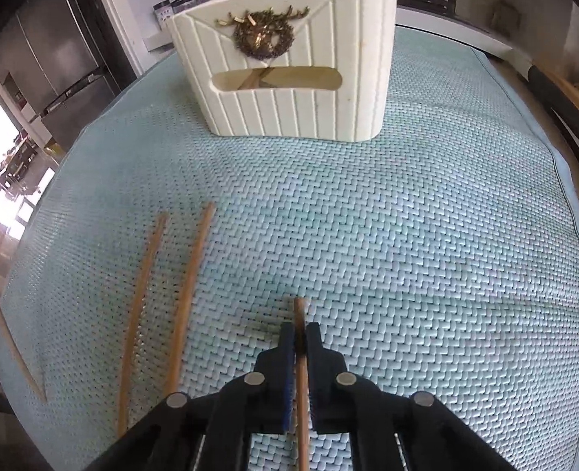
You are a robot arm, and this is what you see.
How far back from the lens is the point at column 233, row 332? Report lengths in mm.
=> Approximately 125 mm.
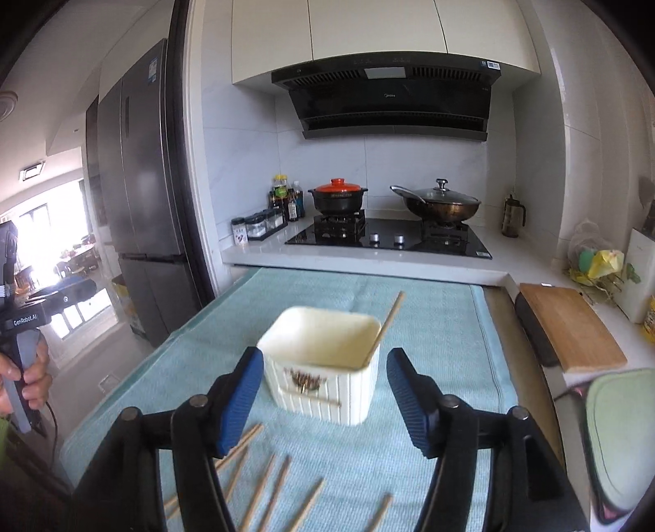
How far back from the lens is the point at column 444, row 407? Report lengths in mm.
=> Approximately 67 mm.
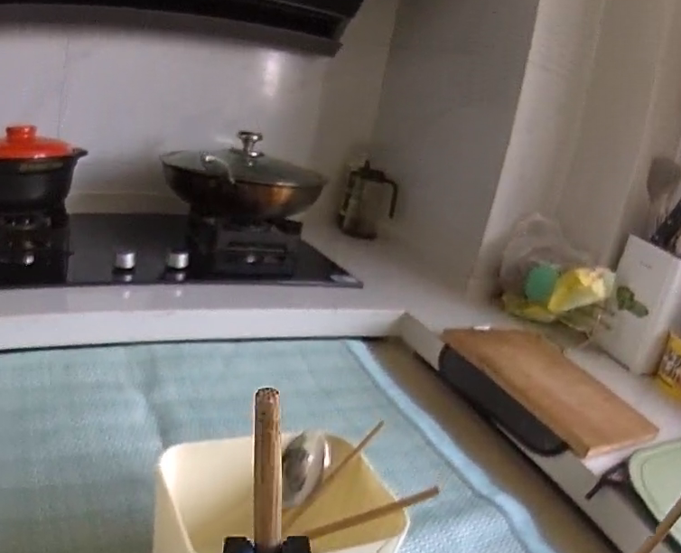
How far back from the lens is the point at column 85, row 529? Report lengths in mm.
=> Approximately 424 mm.
